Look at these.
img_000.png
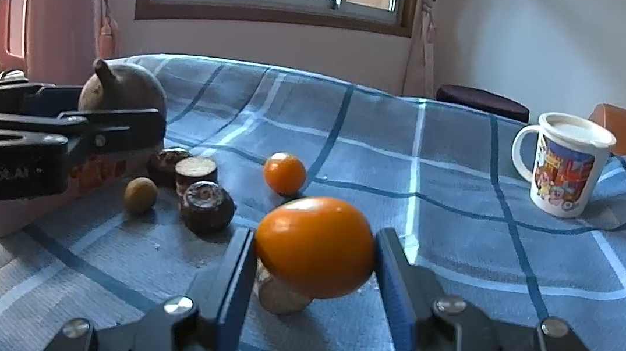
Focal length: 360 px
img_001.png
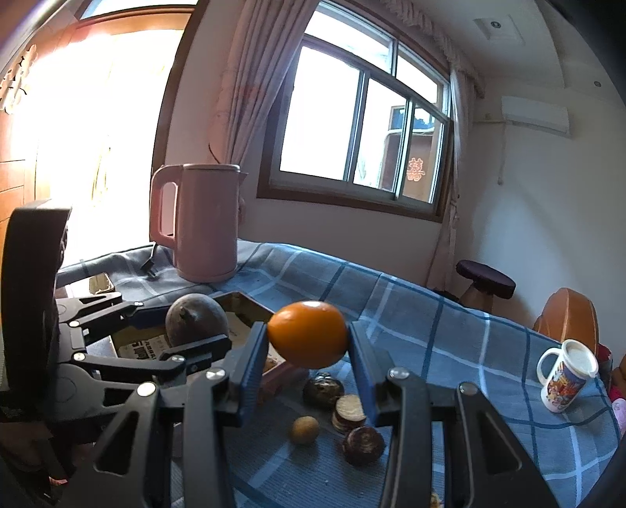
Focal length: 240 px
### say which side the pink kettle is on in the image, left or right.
left

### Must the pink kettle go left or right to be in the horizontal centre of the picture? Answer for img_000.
right

